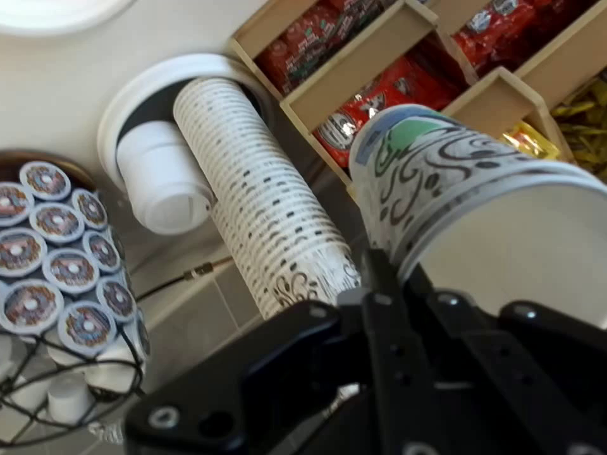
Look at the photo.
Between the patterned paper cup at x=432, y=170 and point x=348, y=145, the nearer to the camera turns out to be the patterned paper cup at x=432, y=170.
